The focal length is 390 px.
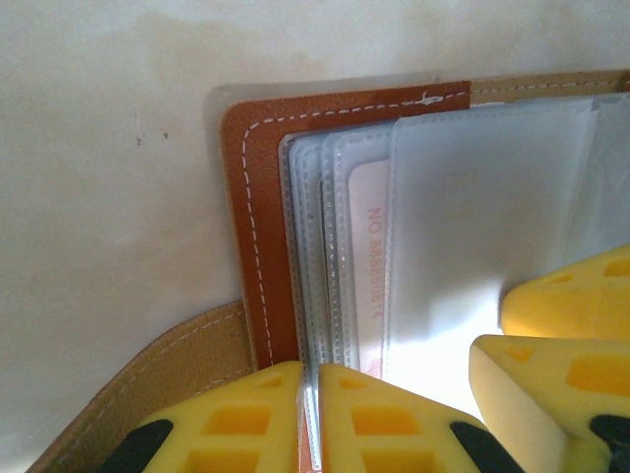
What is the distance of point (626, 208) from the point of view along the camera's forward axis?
0.124 metres

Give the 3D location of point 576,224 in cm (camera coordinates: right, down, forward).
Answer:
(8.3, -0.5, 11.9)

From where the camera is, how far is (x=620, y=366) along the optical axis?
0.066 m

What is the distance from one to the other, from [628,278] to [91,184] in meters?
0.114

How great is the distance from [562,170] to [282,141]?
0.084 meters

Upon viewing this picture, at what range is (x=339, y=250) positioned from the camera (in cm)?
8.4

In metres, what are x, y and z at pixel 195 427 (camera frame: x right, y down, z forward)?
(-0.018, 0.030, 0.062)

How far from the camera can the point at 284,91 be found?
0.074 meters

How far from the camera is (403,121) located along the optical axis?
0.081m

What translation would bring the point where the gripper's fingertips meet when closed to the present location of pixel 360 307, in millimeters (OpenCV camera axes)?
(11, -18, -2)

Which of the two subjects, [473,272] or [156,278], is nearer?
[156,278]

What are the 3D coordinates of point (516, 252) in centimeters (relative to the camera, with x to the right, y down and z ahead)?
(5.9, 0.4, 10.8)

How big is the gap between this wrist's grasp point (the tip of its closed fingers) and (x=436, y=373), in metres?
0.041

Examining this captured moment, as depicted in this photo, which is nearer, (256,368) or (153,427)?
(153,427)

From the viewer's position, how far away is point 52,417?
7.9 centimetres

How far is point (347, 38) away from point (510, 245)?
0.231 ft

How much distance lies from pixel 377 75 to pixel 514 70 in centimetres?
4.0

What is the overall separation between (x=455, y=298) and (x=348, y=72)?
63 millimetres

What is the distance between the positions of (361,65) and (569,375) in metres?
0.070

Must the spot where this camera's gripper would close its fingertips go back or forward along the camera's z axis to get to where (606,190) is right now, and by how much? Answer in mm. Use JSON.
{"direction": "forward", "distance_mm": 26}

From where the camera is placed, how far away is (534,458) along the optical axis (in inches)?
2.51

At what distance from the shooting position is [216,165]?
0.242ft

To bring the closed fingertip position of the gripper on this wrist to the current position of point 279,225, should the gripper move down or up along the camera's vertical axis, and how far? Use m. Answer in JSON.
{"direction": "up", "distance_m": 0.037}

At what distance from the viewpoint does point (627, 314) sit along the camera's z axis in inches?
3.39
